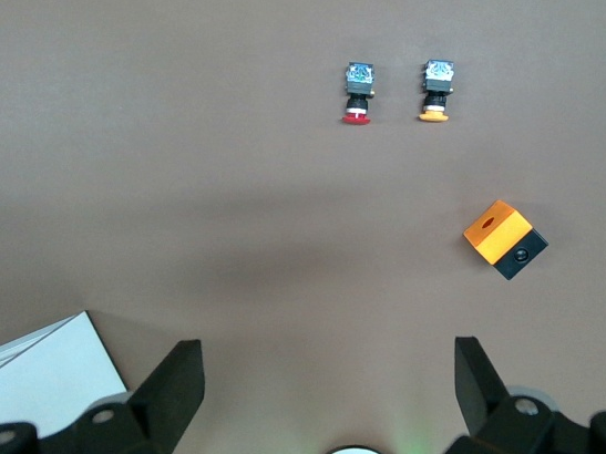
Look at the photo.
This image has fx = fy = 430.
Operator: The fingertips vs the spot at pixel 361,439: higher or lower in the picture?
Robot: The fingertips are higher in the picture.
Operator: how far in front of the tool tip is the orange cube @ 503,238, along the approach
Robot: 385 mm ahead.
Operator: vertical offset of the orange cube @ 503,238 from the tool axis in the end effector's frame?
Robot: It's 48 mm down.
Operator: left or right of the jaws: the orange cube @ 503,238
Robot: Right, no doubt.
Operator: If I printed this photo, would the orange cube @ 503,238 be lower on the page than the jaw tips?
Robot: No.
